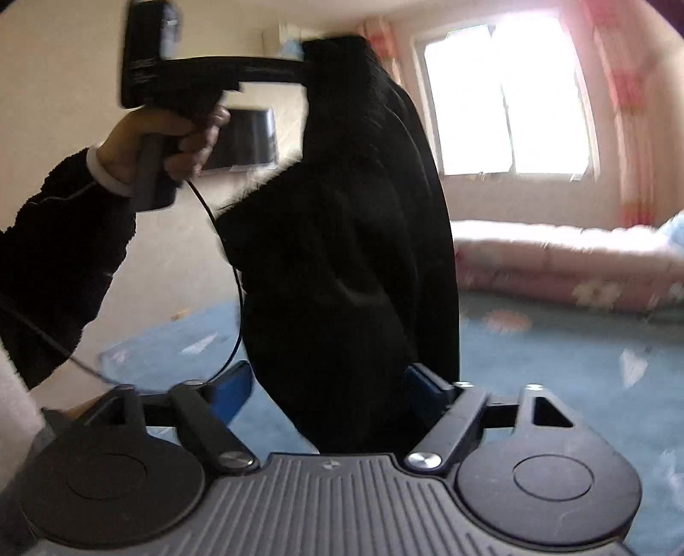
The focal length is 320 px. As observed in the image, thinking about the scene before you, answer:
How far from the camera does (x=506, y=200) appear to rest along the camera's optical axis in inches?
80.01

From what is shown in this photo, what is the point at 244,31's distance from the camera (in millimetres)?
1816

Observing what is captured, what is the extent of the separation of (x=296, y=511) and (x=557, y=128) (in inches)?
98.43

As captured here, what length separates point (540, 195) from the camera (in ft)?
5.908

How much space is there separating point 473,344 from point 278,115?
2127 mm

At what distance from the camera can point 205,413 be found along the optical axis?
0.238ft

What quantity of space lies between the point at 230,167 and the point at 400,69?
1.824 m

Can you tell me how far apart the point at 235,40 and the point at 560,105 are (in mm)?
2429

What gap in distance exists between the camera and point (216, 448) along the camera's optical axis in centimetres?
6.0

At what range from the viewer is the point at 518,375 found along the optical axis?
0.568 metres

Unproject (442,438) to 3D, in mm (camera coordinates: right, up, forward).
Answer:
(24, -33, 65)

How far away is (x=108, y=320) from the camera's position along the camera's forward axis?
56.10 inches

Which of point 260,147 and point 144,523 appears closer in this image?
point 144,523

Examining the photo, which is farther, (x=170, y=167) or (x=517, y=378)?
(x=517, y=378)

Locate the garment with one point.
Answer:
(351,240)

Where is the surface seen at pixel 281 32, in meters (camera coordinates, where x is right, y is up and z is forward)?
(-0.455, 2.129, 1.928)

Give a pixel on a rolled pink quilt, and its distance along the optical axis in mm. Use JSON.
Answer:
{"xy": [564, 261], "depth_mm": 798}

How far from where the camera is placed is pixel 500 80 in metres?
1.801
